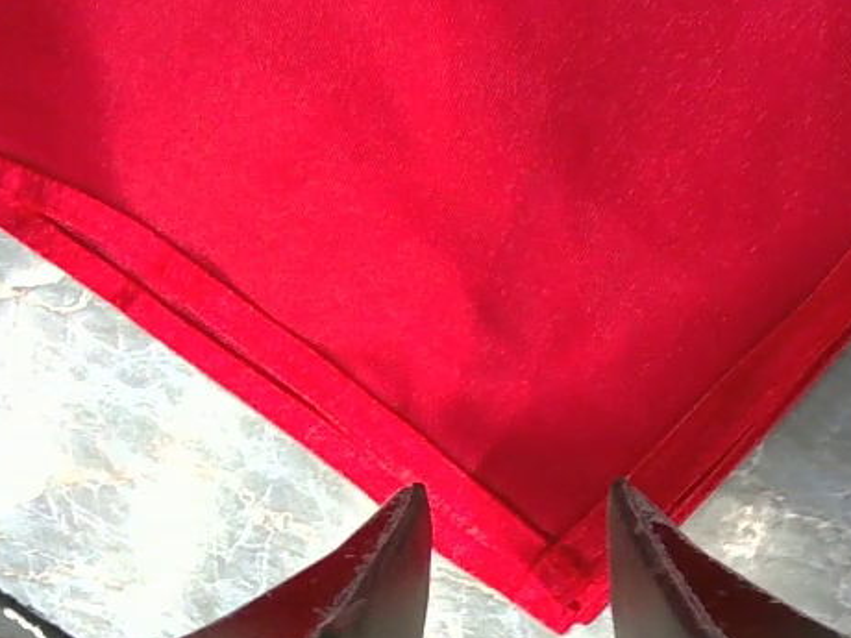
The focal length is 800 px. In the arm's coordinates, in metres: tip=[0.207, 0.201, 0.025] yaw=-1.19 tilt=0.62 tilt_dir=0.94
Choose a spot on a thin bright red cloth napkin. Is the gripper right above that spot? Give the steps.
Thin bright red cloth napkin: pixel (511, 208)
Where the gripper would land: (549, 465)
Error right in the picture ≈ -0.007 m
Error up in the picture ≈ 0.051 m
Picture right, in the arm's axes = (cos(yaw), sin(yaw)) = (cos(-1.19), sin(-1.19)) = (0.372, -0.928)
Picture up, in the arm's axes = (-sin(yaw), cos(yaw)) = (0.928, 0.372)
Move = error right × picture right + error up × picture up = -0.007 × (0.372, -0.928) + 0.051 × (0.928, 0.372) = (0.045, 0.025) m
Target = tip + move = (0.207, 0.201) + (0.045, 0.025) = (0.252, 0.226) m
Length of the move = √(0.045² + 0.025²) = 0.051 m
Lined up (within 0.02 m)? 0.051 ≥ 0.02, so no
